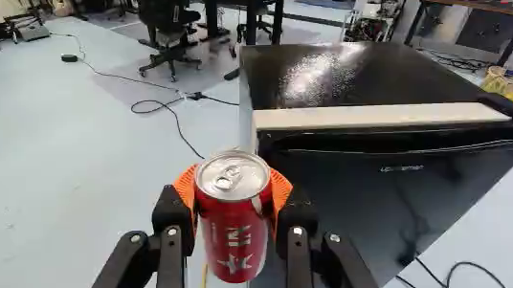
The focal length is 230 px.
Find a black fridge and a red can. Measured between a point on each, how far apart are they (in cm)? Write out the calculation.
Black fridge: at (391, 166), depth ≈ 37.1 cm
Red can: at (232, 180), depth ≈ 16.4 cm
Difference in the image plane ≈ 25.9 cm
Depth difference = 37.1 − 16.4 = 20.7 cm
Straight-line distance = √(difference in the image plane² + depth difference²) = √(25.9² + 20.7²) = 33.2 cm
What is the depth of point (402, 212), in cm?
45.5
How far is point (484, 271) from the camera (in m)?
0.92
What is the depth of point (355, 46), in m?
0.64
